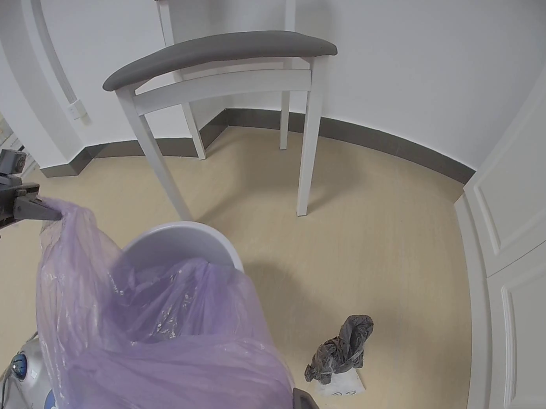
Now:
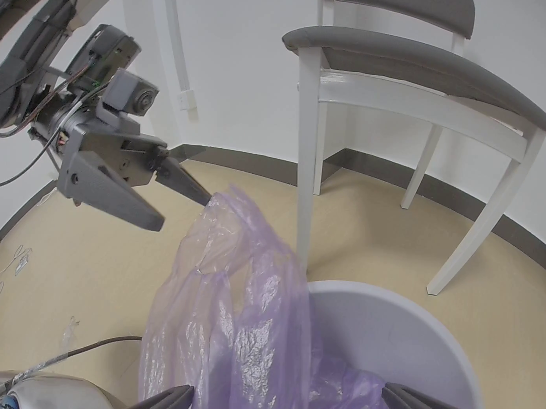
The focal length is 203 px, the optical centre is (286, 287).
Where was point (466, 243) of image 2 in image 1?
[302, 167]
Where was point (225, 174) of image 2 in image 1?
[127, 163]
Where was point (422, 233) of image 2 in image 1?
[297, 167]
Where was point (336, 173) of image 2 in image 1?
[222, 133]
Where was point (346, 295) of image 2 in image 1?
[165, 232]
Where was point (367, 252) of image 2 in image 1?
[245, 196]
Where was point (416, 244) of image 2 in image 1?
[290, 178]
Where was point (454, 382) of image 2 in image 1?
[230, 261]
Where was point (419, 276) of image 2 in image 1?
[290, 204]
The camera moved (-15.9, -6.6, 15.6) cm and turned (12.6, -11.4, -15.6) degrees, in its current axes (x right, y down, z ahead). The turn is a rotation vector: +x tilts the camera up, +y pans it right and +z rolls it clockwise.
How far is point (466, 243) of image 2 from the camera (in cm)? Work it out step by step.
Same point in image 1: (302, 167)
Lens distortion: too large to triangulate
Depth: about 31.0 cm
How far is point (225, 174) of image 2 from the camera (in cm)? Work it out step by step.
Same point in image 1: (127, 163)
Lens distortion: too large to triangulate
Depth: about 80.9 cm
